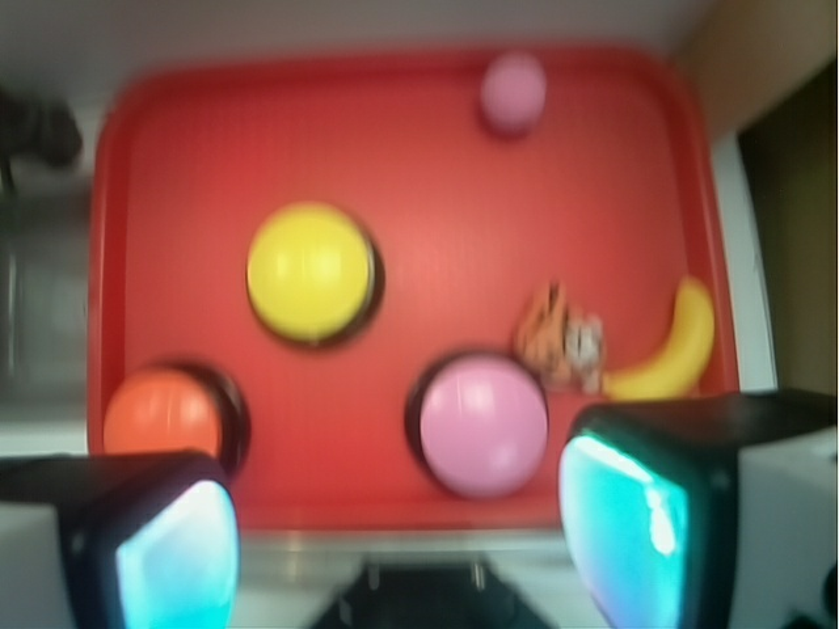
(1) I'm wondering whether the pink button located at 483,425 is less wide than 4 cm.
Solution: no
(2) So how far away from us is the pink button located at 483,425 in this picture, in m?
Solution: The pink button located at 483,425 sits about 0.237 m away.
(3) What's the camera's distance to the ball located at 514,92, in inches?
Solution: About 10.7 in from the camera.
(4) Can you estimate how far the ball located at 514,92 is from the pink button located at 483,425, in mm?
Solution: Just about 208 mm.
